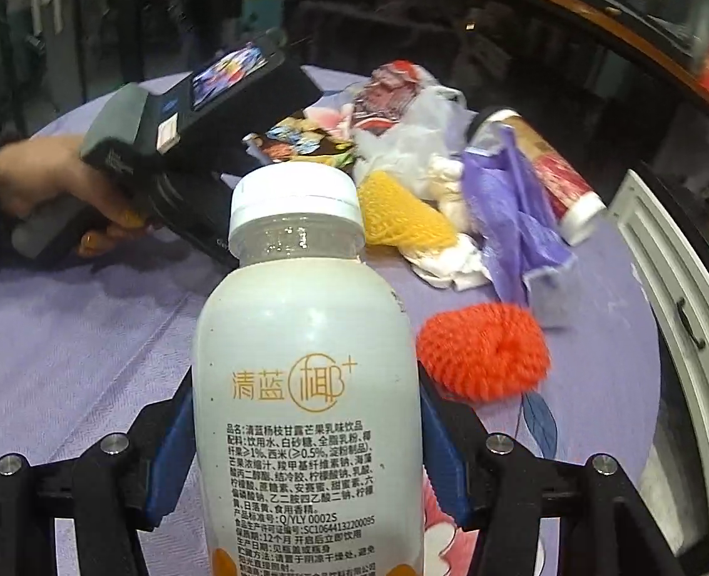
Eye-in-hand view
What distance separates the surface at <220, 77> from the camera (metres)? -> Its depth is about 0.179 m.
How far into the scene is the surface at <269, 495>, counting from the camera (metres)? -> It's 0.075 m away.
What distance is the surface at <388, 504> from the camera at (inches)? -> Approximately 3.2 in.
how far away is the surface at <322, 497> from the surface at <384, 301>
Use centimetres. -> That's roughly 5.1 cm.
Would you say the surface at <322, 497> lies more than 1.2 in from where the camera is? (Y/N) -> Y
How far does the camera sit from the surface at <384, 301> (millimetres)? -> Somewhere near 99 mm.
